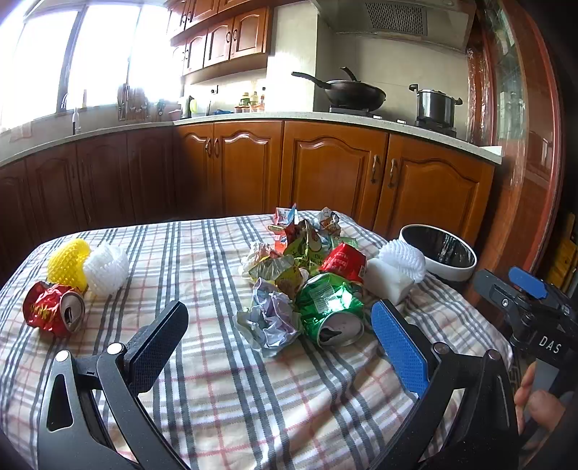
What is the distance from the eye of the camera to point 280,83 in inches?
44.21

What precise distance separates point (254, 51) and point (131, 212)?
52.82 inches

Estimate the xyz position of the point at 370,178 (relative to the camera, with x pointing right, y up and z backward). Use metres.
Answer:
(0.359, 0.229, -0.795)

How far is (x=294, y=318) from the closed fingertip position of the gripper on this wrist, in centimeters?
9.7

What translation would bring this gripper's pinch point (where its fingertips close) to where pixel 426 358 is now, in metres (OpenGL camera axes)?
(0.053, -0.008, 0.073)

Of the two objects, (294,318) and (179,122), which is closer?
(294,318)

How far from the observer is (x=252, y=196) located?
3.759 ft

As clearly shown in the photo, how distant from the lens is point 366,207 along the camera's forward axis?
2.791 ft

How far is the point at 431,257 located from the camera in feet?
1.598

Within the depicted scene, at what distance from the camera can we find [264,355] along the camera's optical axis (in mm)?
194

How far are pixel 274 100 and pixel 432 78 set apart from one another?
1022 mm

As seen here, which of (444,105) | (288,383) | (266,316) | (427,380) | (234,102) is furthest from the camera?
(234,102)

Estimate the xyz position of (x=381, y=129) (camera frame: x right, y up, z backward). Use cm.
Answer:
(38.5, 40.5, -69.9)

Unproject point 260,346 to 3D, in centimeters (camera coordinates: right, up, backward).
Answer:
(-1.7, -10.5, -19.7)

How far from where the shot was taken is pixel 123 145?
1.056 metres

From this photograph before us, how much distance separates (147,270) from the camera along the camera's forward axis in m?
0.309

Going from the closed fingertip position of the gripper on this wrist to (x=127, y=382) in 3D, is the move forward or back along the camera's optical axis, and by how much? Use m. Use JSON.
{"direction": "back", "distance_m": 0.080}

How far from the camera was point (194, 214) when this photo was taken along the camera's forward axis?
1472 millimetres

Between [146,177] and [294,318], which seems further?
[146,177]

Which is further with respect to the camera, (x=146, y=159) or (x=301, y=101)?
(x=146, y=159)

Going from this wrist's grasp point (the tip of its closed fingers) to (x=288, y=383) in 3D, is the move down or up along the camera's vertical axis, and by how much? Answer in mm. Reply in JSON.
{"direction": "down", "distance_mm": 99}

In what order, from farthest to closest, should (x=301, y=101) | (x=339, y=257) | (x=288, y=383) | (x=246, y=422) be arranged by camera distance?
(x=301, y=101) → (x=339, y=257) → (x=288, y=383) → (x=246, y=422)

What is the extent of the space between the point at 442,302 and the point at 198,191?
1407mm

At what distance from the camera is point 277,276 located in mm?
246

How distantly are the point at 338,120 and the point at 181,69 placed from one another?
5.418 feet

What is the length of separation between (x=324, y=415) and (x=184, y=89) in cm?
265.1

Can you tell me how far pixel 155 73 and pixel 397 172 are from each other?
2.286 meters
